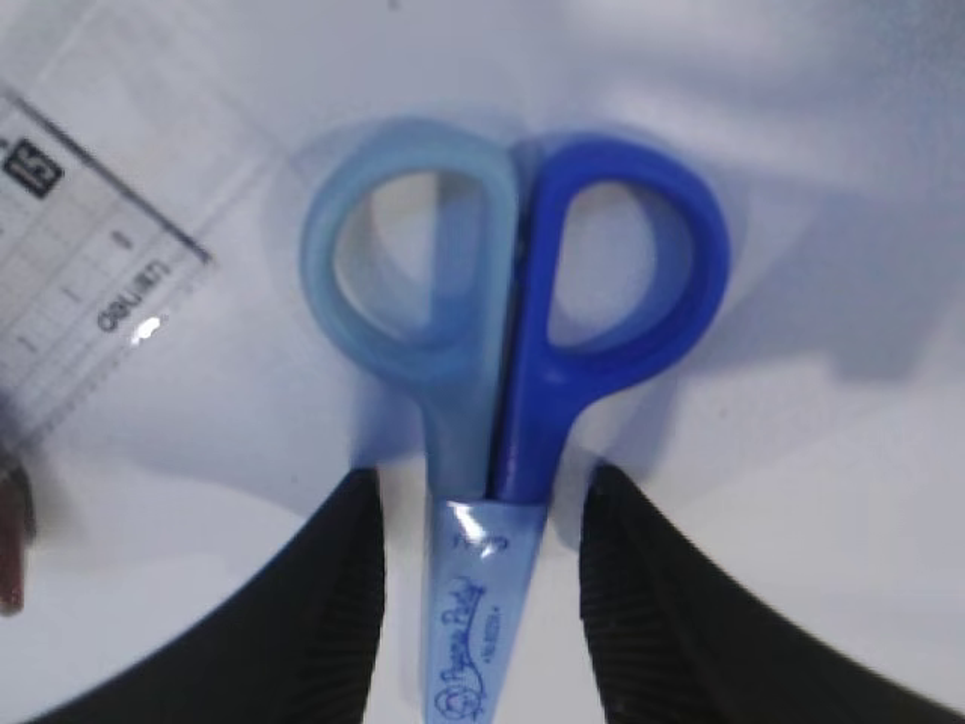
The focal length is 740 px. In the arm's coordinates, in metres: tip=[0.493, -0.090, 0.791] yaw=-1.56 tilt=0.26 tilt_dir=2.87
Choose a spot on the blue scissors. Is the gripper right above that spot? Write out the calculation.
Blue scissors: at (505, 379)
Where the gripper would land: (477, 489)
Offset right in the picture ≈ 0.004 m
Offset up in the picture ≈ 0.027 m
Picture right, in the arm's axes = (cos(yaw), sin(yaw)) = (cos(-1.56), sin(-1.56)) = (0.011, -1.000)
Picture up, in the arm's axes = (-sin(yaw), cos(yaw)) = (1.000, 0.011)
Move = offset right × picture right + offset up × picture up = 0.004 × (0.011, -1.000) + 0.027 × (1.000, 0.011) = (0.027, -0.004) m
Target = tip + move = (0.493, -0.090) + (0.027, -0.004) = (0.520, -0.094) m
Length of the move = √(0.027² + (-0.004)²) = 0.027 m
Lined up (within 0.02 m)? 0.027 ≥ 0.02, so no
